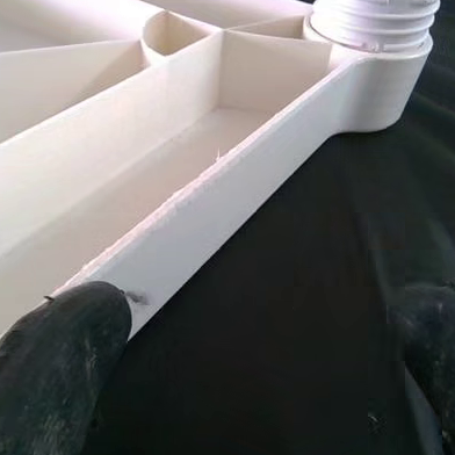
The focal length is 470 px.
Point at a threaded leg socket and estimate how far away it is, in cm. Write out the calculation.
Location: (376, 37)
Edge pixels: (307, 21), (433, 21)
Size in the image = 433 - 307 = 126 px
Actual size ≈ 5.3 cm
Depth = focal length × actual size / size in the image = 470 × 5.3 / 126 = 19.8 cm
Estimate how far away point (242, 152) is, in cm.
12.8
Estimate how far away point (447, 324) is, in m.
0.078
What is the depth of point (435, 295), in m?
0.087
